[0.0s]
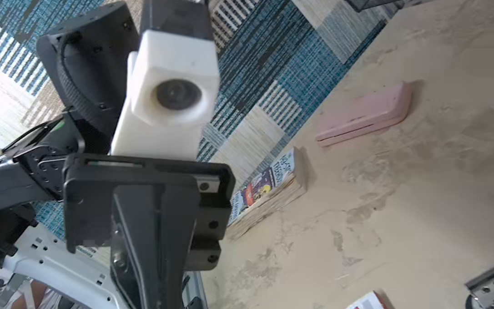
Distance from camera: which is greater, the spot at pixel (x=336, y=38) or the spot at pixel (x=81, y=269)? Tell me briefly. It's the spot at pixel (x=336, y=38).
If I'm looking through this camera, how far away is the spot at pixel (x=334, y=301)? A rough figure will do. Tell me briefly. Around 0.39 meters.
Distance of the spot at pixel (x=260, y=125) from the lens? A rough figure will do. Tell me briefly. That's 0.80 meters.
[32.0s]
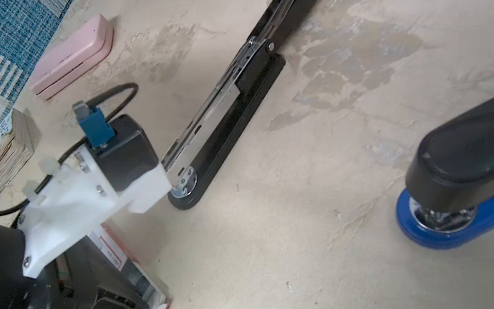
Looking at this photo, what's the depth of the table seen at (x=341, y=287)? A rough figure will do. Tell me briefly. Around 0.19 meters.
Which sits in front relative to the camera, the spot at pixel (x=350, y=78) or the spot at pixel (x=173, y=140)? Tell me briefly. The spot at pixel (x=350, y=78), by the look of it.
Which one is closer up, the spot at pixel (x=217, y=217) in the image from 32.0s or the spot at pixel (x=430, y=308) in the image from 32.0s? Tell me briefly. The spot at pixel (x=430, y=308) in the image from 32.0s is in front.
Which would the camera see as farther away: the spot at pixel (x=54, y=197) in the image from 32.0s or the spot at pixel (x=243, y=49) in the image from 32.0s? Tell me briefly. The spot at pixel (x=243, y=49) in the image from 32.0s sits farther back.
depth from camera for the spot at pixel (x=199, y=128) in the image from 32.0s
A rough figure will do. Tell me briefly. The depth is 0.25 meters.
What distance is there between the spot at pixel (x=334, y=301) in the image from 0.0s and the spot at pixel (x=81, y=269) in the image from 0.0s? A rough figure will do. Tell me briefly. I get 0.36 meters.
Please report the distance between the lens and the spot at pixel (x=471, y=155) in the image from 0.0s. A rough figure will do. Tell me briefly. It's about 0.39 meters away.
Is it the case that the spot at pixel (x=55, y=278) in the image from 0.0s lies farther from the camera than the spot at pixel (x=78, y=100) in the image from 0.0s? yes
